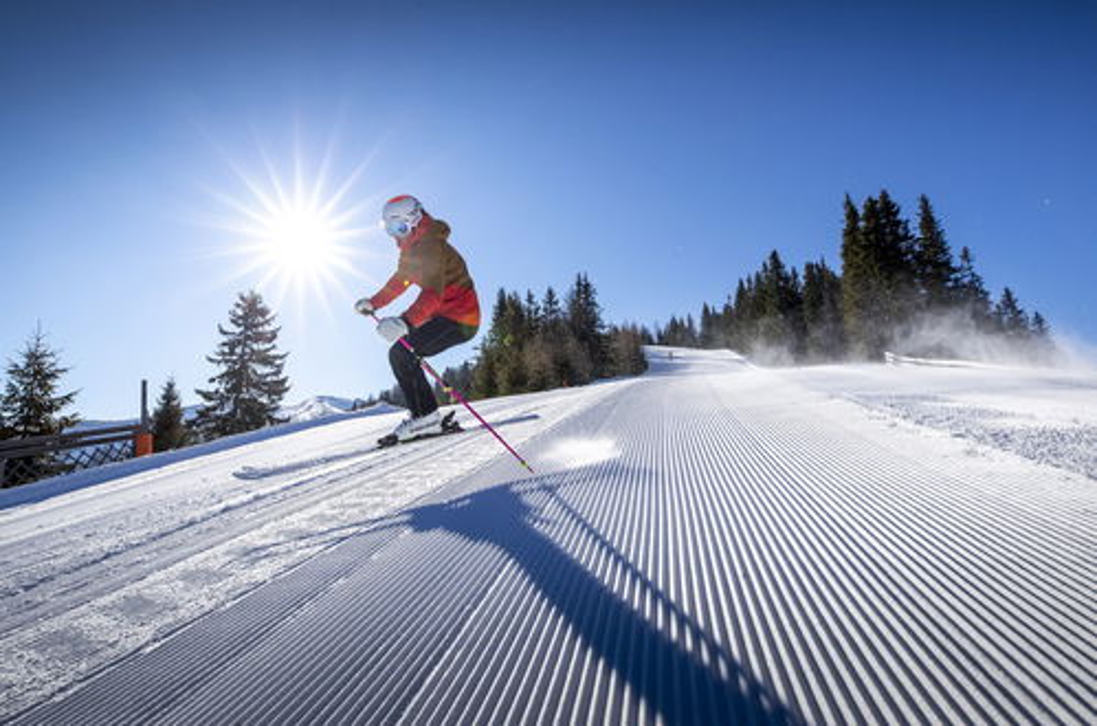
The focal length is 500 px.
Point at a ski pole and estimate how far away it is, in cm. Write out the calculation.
Position in the image: (458, 397)
Opposite edges: (370, 313), (535, 471)
Span in the image = √((535 − 370)² + (471 − 313)²) = 228 px
Real span ≈ 130.9 cm
Depth = focal length × real span ÷ span in the image = 500 × 130.9 ÷ 228 = 287.1 cm
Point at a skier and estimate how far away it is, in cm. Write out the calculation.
Position in the image: (427, 311)
Opposite edges: (416, 199), (423, 434)
Span in the image = √((423 − 416)² + (434 − 199)²) = 235 px
Real span ≈ 125.9 cm
Depth = focal length × real span ÷ span in the image = 500 × 125.9 ÷ 235 = 267.9 cm
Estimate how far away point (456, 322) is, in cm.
271.5
